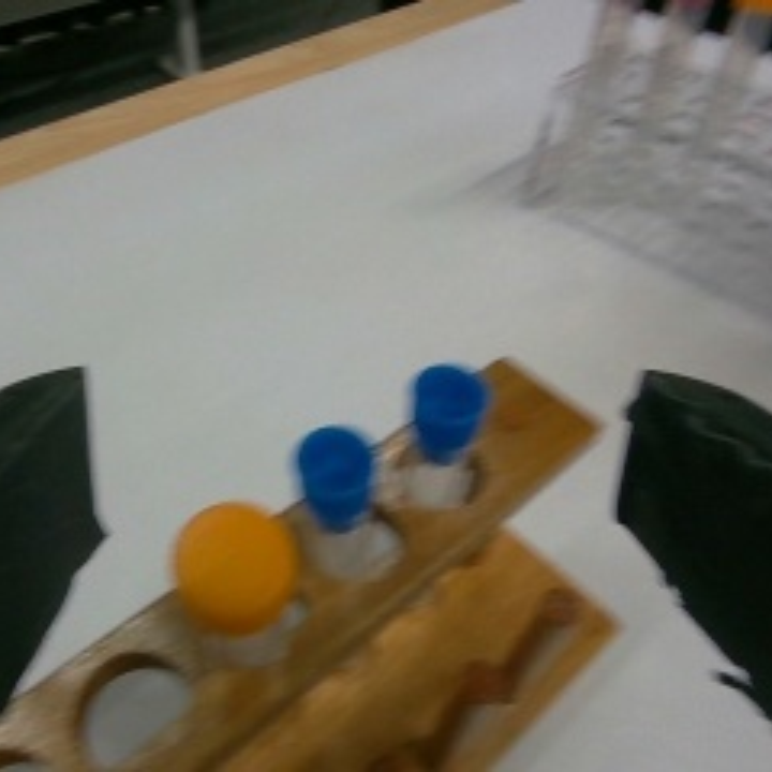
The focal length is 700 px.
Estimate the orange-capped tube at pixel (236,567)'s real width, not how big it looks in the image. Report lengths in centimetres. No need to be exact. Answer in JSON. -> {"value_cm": 2}
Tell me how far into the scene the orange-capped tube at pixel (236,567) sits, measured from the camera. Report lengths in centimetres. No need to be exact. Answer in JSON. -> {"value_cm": 11}
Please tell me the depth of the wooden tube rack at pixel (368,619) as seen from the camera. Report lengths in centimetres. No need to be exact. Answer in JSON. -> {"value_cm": 15}
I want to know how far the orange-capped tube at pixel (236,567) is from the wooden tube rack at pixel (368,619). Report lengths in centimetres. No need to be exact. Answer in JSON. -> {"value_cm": 5}
